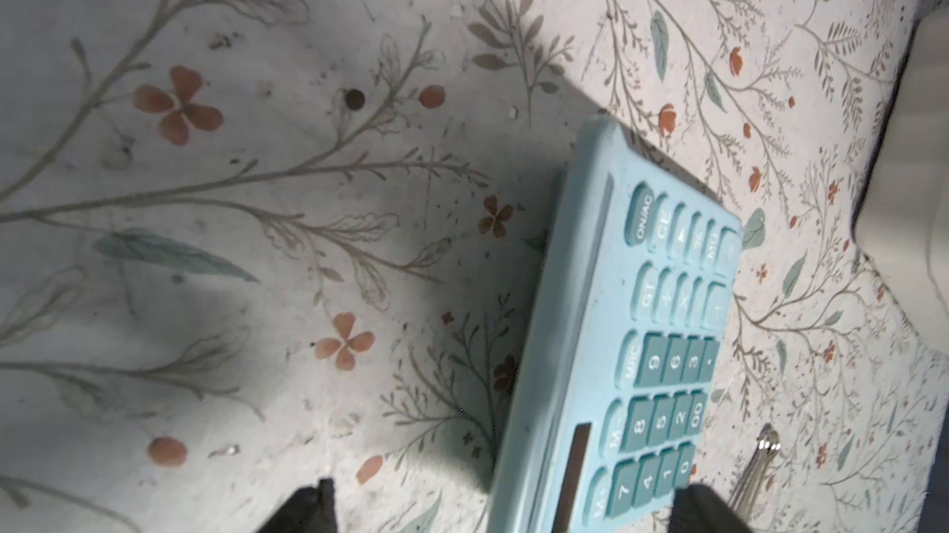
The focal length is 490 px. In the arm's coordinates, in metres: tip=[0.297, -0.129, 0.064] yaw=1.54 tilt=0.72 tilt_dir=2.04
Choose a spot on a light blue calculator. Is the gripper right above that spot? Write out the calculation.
Light blue calculator: at (634, 296)
Where the gripper would land: (384, 408)
Gap right in the picture: about 0.071 m
Gap up in the picture: about 0.024 m
Picture right, in the arm's axes = (cos(yaw), sin(yaw)) = (cos(1.54), sin(1.54)) = (0.031, 1.000)
Picture up, in the arm's axes = (-sin(yaw), cos(yaw)) = (-1.000, 0.031)
Move = gap right * picture right + gap up * picture up = 0.071 * (0.031, 1.000) + 0.024 * (-1.000, 0.031) = (-0.022, 0.072) m
New position = tip + move = (0.297, -0.129) + (-0.022, 0.072) = (0.275, -0.057) m
Length of the move = sqrt((-0.022)^2 + 0.072^2) = 0.075 m
Lined up (within 0.02 m)? 0.075 >= 0.02, so no
